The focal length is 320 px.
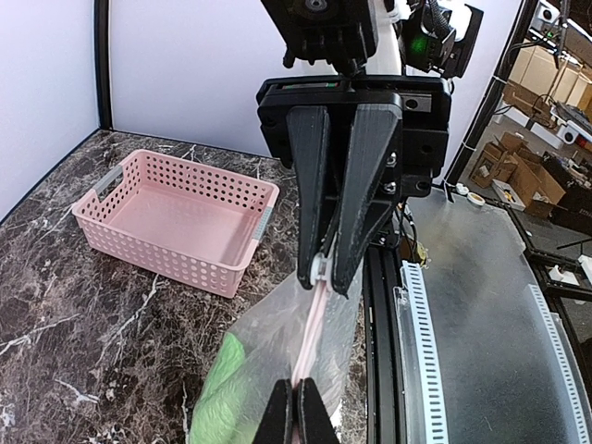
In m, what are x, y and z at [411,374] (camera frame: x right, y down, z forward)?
(0.183, 0.224, 0.412)

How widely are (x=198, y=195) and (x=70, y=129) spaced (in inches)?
17.04

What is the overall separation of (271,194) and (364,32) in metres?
0.46

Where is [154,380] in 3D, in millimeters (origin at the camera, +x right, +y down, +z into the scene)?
(-169, 199, 343)

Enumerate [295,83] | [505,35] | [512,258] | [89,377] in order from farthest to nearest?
[512,258] > [505,35] > [89,377] > [295,83]

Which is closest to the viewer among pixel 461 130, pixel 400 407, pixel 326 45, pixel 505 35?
pixel 326 45

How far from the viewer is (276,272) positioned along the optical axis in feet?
1.70

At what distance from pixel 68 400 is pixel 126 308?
0.16 metres

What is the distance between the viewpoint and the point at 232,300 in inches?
18.12

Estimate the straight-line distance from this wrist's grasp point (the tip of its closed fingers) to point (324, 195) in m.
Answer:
0.08

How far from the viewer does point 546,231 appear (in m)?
2.42

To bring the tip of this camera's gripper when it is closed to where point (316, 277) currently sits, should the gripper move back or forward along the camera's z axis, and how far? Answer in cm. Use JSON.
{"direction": "forward", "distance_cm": 3.4}

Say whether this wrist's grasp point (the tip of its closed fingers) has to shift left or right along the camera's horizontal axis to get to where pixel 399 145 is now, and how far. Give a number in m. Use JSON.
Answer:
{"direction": "right", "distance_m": 0.048}

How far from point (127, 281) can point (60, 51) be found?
57.0 cm

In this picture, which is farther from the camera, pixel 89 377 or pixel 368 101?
pixel 89 377

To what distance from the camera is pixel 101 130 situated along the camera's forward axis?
0.75 meters

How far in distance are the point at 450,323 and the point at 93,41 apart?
1047 mm

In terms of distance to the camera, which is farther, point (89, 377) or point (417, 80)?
point (89, 377)

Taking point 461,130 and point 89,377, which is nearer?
point 89,377

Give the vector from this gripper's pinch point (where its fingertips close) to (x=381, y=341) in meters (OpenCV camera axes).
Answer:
(0.140, 0.127, 0.356)

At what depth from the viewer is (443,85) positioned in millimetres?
130

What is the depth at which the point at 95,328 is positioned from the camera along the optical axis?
371 mm

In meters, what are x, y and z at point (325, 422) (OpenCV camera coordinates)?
(0.009, 0.048, 0.066)

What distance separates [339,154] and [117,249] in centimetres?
41.9

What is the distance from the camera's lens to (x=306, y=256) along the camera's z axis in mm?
126

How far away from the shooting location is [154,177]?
595mm

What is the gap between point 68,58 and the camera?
0.56 metres
